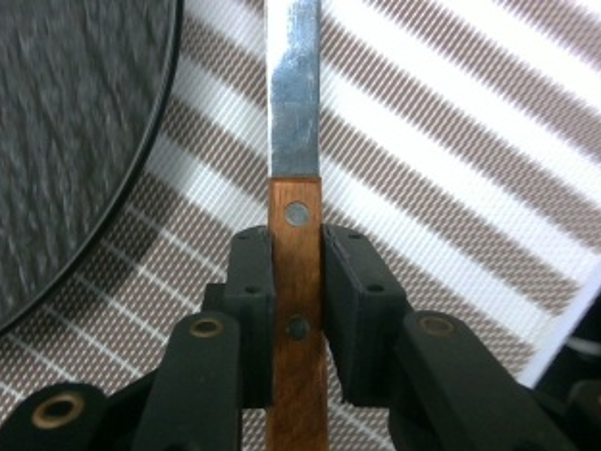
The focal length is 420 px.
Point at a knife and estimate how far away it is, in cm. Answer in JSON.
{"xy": [297, 413], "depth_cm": 8.7}
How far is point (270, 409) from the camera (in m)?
0.09
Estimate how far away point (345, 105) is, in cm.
12.0
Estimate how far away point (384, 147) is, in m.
0.12
